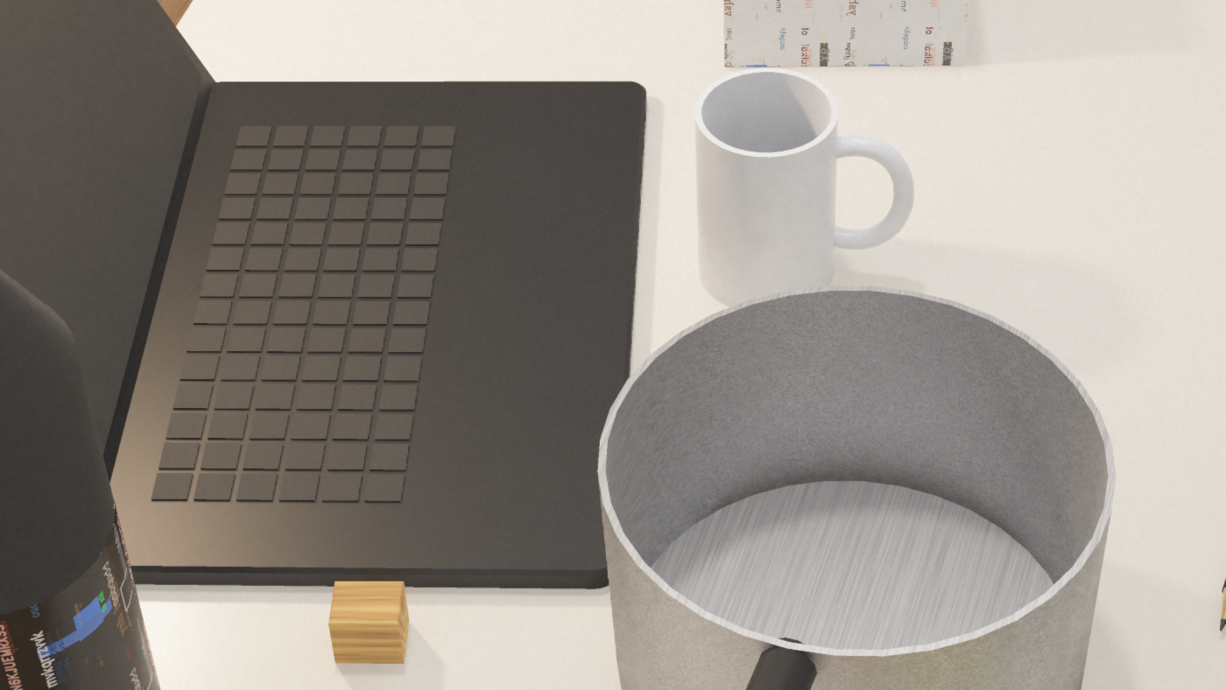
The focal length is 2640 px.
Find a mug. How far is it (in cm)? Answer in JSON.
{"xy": [780, 193], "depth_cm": 120.4}
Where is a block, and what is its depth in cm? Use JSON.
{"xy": [369, 622], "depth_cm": 109.0}
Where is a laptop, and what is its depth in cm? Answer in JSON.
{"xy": [327, 303], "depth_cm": 125.4}
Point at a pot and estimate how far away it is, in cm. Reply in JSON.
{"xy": [854, 502], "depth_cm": 115.9}
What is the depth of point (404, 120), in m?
1.355
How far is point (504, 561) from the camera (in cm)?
113.0
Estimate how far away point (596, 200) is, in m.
1.303
